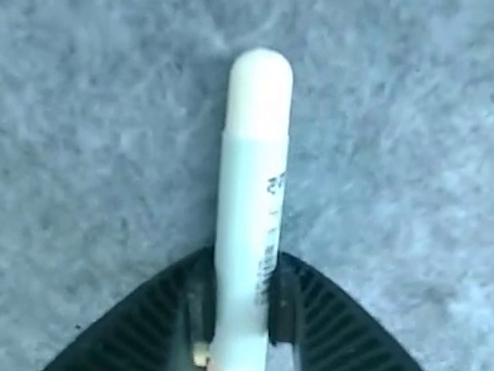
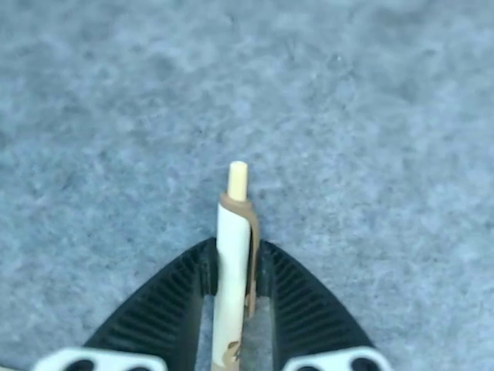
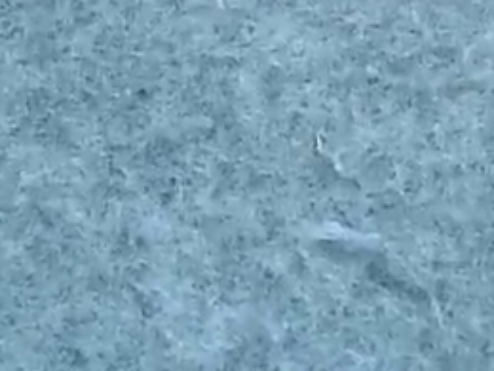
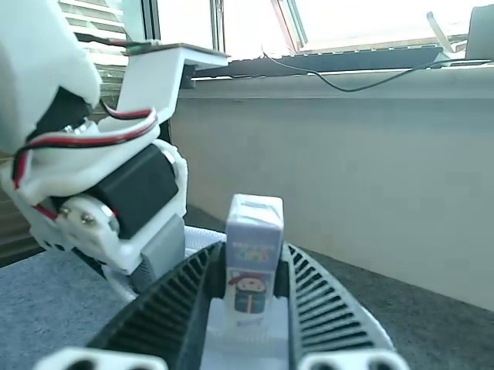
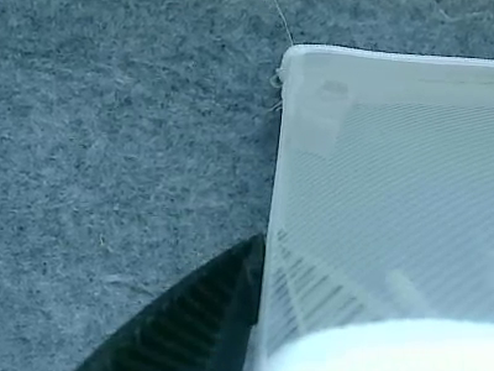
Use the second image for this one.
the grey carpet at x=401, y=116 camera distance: 10 centimeters.
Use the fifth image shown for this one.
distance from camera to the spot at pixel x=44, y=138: 26 centimeters.
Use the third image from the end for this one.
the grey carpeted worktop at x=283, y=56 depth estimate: 17 centimeters.
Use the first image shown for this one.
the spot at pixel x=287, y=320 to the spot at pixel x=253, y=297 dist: 1 centimeter.
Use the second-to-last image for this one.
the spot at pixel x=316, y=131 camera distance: 49 centimeters.
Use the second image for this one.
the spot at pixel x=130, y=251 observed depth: 12 centimeters.
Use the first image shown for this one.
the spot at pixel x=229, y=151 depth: 10 centimeters.
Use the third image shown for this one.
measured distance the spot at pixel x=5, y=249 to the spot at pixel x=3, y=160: 2 centimeters.
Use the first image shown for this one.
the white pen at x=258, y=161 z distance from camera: 10 centimeters.
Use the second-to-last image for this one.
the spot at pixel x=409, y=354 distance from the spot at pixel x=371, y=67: 31 centimeters.
